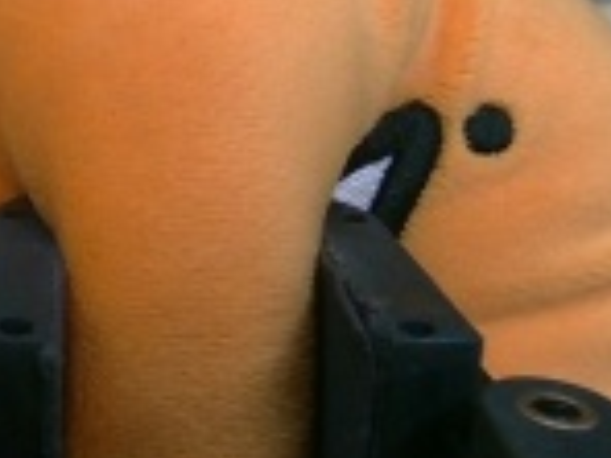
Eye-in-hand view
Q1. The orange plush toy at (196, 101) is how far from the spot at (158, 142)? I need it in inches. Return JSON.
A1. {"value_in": 0.2}

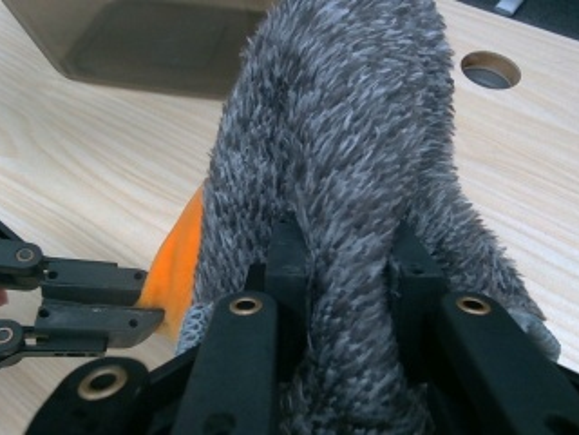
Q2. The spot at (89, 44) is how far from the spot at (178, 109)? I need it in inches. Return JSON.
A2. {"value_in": 2.9}

